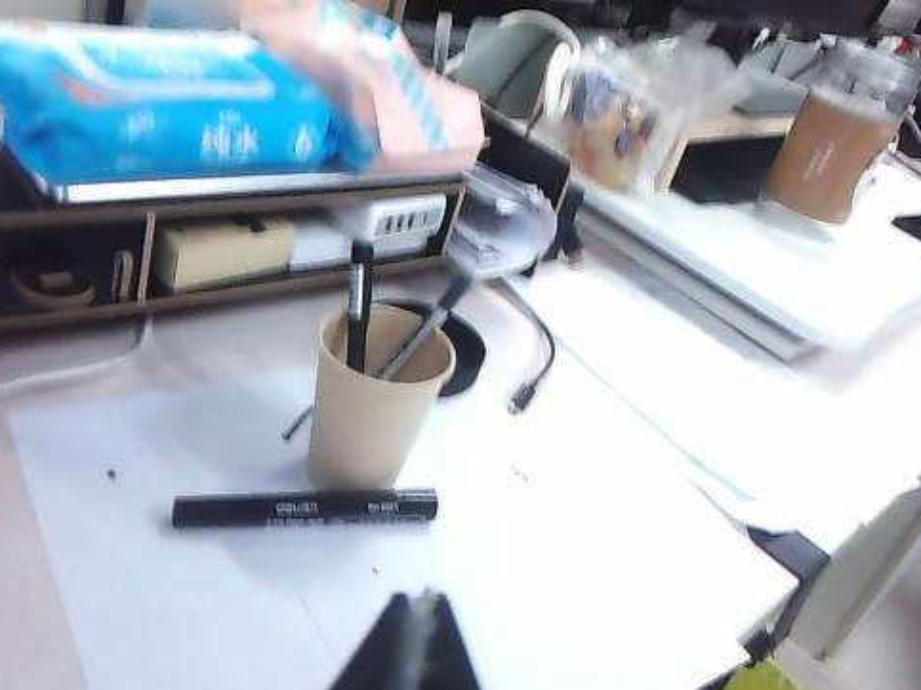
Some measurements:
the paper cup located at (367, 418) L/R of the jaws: left
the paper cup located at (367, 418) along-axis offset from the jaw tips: 0.288 m
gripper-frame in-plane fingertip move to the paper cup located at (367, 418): left: 0.066 m, down: 0.200 m
